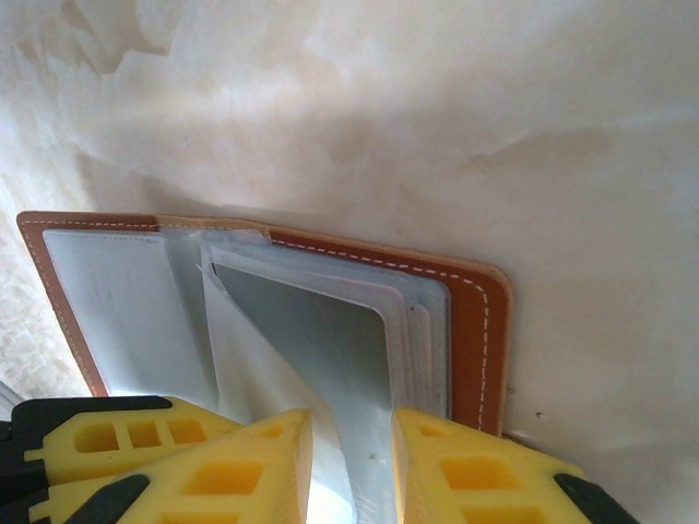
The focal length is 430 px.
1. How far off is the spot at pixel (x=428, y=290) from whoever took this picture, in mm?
81
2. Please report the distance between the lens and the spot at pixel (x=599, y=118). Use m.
0.061
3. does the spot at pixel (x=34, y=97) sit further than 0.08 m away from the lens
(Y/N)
Y
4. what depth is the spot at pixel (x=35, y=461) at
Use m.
0.097
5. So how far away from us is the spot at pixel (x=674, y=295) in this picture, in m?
0.064
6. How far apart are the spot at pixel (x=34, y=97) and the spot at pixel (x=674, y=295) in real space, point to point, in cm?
19.6
